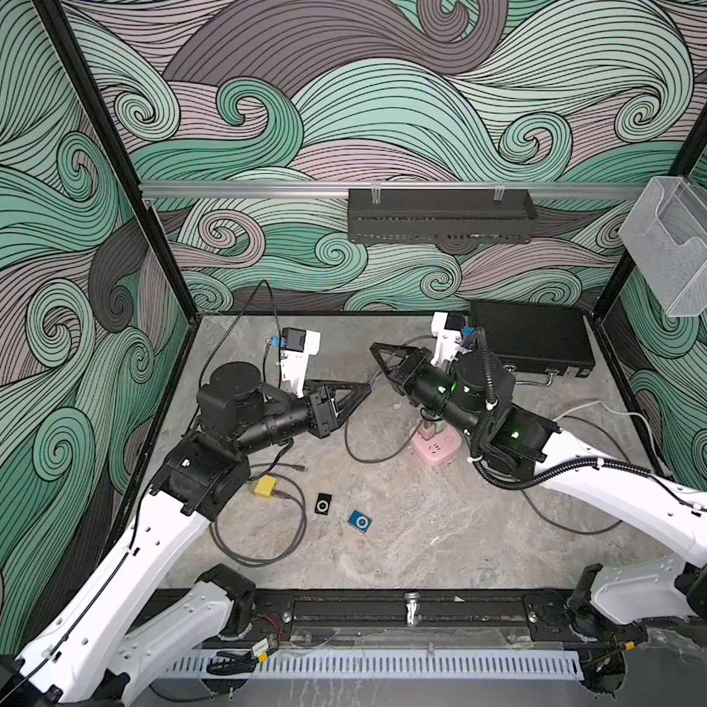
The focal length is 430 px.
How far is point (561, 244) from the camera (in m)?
1.118
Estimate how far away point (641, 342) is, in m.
1.095
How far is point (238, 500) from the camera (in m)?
0.893
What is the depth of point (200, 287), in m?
1.215
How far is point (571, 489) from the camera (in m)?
0.499
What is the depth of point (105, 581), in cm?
41.3
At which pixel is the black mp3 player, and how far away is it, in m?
(323, 505), 0.873 m
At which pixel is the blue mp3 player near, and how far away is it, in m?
(359, 521), 0.852 m
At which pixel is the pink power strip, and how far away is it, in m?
(437, 451), 0.931 m
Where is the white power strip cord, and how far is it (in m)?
(658, 458), 0.982 m
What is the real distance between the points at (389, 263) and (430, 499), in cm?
60.8
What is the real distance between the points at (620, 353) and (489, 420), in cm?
85.9
